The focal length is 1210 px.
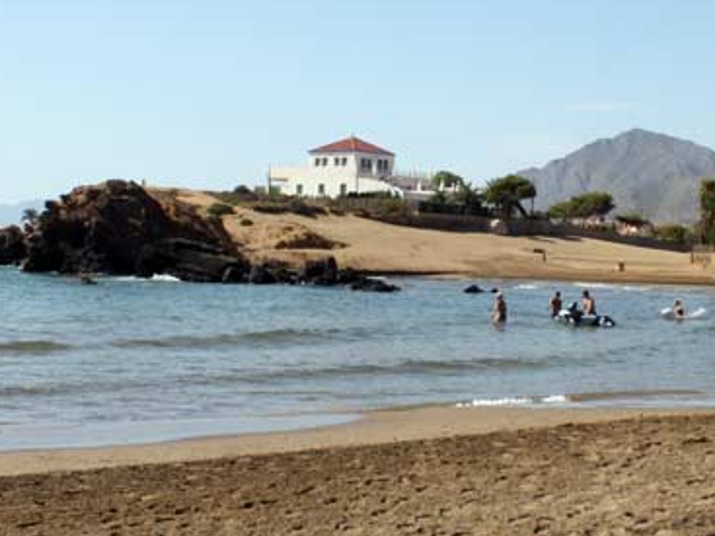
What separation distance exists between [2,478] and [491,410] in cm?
908

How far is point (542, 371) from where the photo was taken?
27749 millimetres

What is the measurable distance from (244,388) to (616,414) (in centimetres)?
828

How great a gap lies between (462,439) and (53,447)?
518 centimetres

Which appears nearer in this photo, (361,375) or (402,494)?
(402,494)

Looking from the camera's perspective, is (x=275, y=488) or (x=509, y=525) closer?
(x=509, y=525)

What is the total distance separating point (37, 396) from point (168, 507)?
39.3 feet

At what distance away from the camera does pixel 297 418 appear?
19.4m

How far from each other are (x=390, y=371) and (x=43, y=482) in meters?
15.8

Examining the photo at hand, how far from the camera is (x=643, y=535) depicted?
9.13 m

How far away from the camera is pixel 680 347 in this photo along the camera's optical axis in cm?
3444

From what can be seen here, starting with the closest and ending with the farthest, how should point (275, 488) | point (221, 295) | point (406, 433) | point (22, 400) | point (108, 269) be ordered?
point (275, 488), point (406, 433), point (22, 400), point (221, 295), point (108, 269)

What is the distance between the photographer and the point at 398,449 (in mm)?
14376

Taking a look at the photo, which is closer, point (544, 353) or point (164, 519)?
point (164, 519)

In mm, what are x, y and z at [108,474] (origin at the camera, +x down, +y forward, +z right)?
(2119, 12802, -2524)

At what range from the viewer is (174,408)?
20826mm

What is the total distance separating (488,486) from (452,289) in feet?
212

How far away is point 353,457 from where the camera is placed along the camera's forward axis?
45.3 ft

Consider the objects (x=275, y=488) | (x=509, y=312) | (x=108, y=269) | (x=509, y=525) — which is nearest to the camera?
(x=509, y=525)

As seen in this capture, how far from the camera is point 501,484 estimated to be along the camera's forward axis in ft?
38.2

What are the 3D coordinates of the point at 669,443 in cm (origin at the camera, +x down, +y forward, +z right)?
(210, 1415, 372)

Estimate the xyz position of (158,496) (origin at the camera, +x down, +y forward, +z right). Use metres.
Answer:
(2.10, 11.45, -1.80)

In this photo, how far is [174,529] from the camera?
9.92m
